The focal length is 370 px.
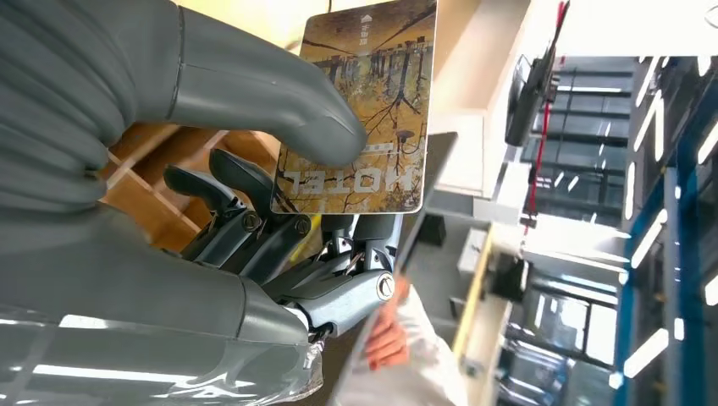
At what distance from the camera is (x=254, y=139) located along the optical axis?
1.142 ft

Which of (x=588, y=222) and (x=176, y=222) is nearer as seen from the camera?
(x=176, y=222)

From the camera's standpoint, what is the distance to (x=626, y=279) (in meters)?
4.18

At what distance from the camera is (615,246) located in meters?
4.29

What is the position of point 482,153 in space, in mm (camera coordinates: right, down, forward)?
(240, -105, 703)

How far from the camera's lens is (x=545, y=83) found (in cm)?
73.2

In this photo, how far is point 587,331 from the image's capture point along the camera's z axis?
4014 millimetres

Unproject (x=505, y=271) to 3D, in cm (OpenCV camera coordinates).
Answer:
(133.4, 57.6, 330.3)

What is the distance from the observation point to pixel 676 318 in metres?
3.53

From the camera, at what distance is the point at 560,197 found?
452.0 cm

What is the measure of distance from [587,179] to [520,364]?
2.42 m

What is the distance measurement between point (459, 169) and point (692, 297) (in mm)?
4337

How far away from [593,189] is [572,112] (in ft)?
3.41

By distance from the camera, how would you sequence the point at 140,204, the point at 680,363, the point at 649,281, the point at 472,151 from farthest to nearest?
the point at 649,281, the point at 680,363, the point at 472,151, the point at 140,204

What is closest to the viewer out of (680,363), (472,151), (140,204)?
(140,204)

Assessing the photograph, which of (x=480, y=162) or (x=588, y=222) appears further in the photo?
(x=588, y=222)

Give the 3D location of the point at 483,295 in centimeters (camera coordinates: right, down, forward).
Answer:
(112.9, 79.0, 326.8)

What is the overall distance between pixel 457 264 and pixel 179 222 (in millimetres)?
3278

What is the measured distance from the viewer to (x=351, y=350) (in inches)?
12.16

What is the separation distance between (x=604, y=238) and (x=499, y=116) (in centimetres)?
451.3

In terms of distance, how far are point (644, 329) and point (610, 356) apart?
0.51m

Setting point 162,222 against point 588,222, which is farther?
point 588,222

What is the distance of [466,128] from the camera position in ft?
2.22
